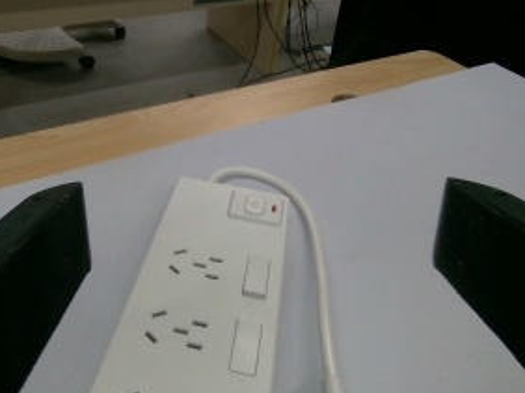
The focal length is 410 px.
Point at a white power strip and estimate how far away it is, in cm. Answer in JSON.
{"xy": [194, 343], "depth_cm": 21.1}
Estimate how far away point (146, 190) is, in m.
0.329
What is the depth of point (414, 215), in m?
0.331
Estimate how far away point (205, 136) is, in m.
0.390
